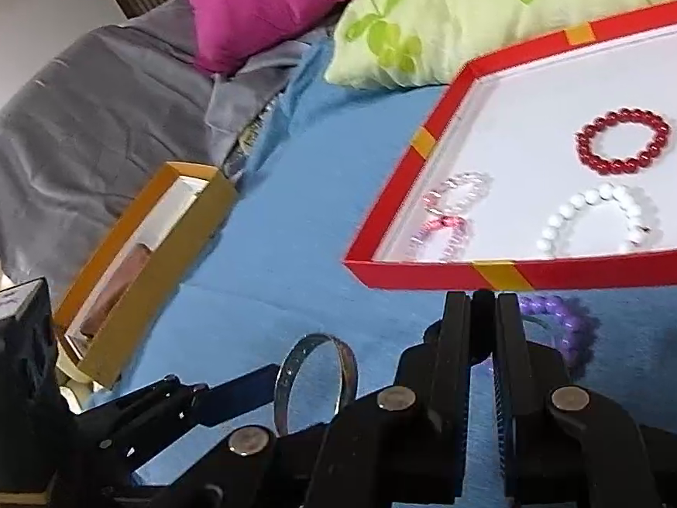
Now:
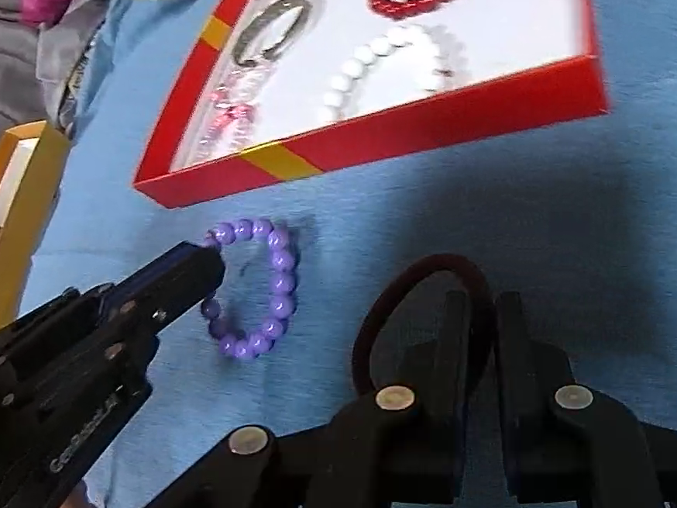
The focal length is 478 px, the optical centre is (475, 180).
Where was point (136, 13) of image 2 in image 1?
[320, 93]
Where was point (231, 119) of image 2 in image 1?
[444, 226]
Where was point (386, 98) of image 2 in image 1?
[598, 243]
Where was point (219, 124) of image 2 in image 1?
[430, 227]
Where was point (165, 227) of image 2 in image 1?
[362, 302]
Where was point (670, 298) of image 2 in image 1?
out of view
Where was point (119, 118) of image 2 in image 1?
[302, 189]
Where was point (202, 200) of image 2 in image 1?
[409, 288]
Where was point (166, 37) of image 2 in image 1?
[350, 124]
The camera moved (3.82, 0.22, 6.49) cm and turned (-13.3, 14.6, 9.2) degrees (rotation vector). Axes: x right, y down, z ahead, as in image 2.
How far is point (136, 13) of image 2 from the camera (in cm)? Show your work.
Same point in image 1: (320, 93)
Lens distortion: too large to triangulate
Estimated depth ≈ 52.9 cm
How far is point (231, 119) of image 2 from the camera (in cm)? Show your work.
Same point in image 1: (444, 226)
Lens distortion: too large to triangulate
Estimated depth ≈ 26.2 cm
